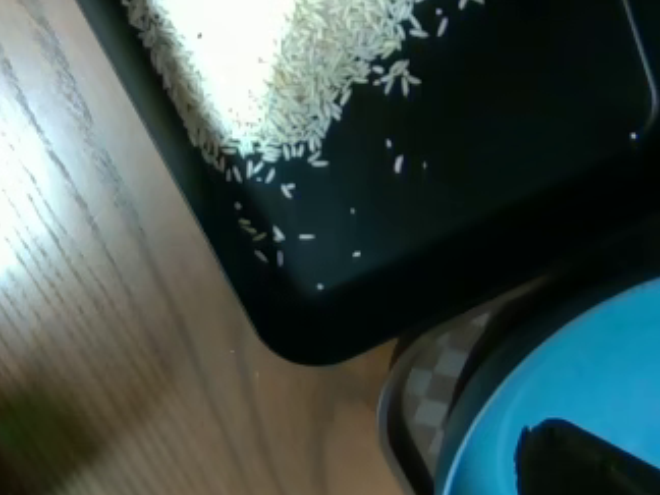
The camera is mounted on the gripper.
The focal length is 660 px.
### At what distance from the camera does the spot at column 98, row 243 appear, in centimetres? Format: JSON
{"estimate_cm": 25.5}

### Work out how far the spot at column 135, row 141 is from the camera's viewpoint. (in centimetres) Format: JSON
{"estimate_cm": 24.6}

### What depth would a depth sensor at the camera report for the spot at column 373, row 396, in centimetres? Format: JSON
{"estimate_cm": 29.8}

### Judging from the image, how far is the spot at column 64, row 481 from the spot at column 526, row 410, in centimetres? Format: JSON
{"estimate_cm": 20.7}

